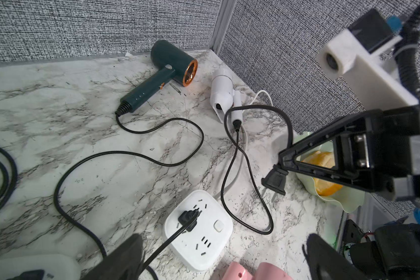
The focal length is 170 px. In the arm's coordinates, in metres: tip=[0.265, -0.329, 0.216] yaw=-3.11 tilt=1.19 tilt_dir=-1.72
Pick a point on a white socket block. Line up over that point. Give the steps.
White socket block: at (184, 249)
Going straight down, the gripper lands at: (165, 272)
Offset right in the image ≈ 0.018 m
Offset up in the image ≈ 0.023 m
Image right, in the arm's axes = (cos(yaw), sin(yaw)) = (cos(-3.11), sin(-3.11)) = (-1.000, -0.032)
Image up, in the arm's axes = (-sin(yaw), cos(yaw)) = (0.032, -1.000)
Move = offset right * image right + offset up * image up = 0.018 * (-1.000, -0.032) + 0.023 * (0.032, -1.000) = (-0.017, -0.024) m
Target = tip + move = (0.265, -0.329) + (-0.017, -0.024) = (0.248, -0.353) m
Length of the move = sqrt((-0.017)^2 + (-0.024)^2) = 0.029 m
Already lined up (within 0.02 m)? 0.029 >= 0.02, so no
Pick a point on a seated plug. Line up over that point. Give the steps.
Seated plug: at (187, 217)
Going straight down, the gripper lands at: (165, 272)
Offset right in the image ≈ 0.012 m
Offset up in the image ≈ 0.058 m
Image right, in the arm's axes = (cos(yaw), sin(yaw)) = (cos(-3.11), sin(-3.11)) = (-1.000, -0.032)
Image up, in the arm's axes = (-sin(yaw), cos(yaw)) = (0.032, -1.000)
Move = offset right * image right + offset up * image up = 0.012 * (-1.000, -0.032) + 0.058 * (0.032, -1.000) = (-0.010, -0.058) m
Target = tip + move = (0.265, -0.329) + (-0.010, -0.058) = (0.255, -0.387) m
Length of the move = sqrt((-0.010)^2 + (-0.058)^2) = 0.059 m
Already lined up (within 0.02 m)? 0.059 >= 0.02, so no
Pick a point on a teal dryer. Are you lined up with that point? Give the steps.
Teal dryer: at (169, 62)
Going straight down, the gripper lands at: (165, 272)
Offset right in the image ≈ -0.082 m, ignoring height (the point only appears right of the landing spot because of the viewpoint)
Offset up in the image ≈ 0.405 m
Image right, in the arm's axes = (cos(yaw), sin(yaw)) = (cos(-3.11), sin(-3.11)) = (-1.000, -0.032)
Image up, in the arm's axes = (-sin(yaw), cos(yaw)) = (0.032, -1.000)
Move = offset right * image right + offset up * image up = -0.082 * (-1.000, -0.032) + 0.405 * (0.032, -1.000) = (0.095, -0.402) m
Target = tip + move = (0.265, -0.329) + (0.095, -0.402) = (0.360, -0.731) m
Length of the move = sqrt(0.095^2 + (-0.402)^2) = 0.413 m
Lined up (within 0.02 m)? 0.413 >= 0.02, so no
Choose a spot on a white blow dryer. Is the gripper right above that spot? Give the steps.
White blow dryer: at (222, 98)
Going straight down, the gripper lands at: (165, 272)
Offset right in the image ≈ 0.064 m
Offset up in the image ≈ 0.332 m
Image right, in the arm's axes = (cos(yaw), sin(yaw)) = (cos(-3.11), sin(-3.11)) = (-1.000, -0.032)
Image up, in the arm's axes = (-sin(yaw), cos(yaw)) = (0.032, -1.000)
Move = offset right * image right + offset up * image up = 0.064 * (-1.000, -0.032) + 0.332 * (0.032, -1.000) = (-0.053, -0.334) m
Target = tip + move = (0.265, -0.329) + (-0.053, -0.334) = (0.212, -0.663) m
Length of the move = sqrt((-0.053)^2 + (-0.334)^2) = 0.338 m
Lined up (within 0.02 m)? 0.338 >= 0.02, so no
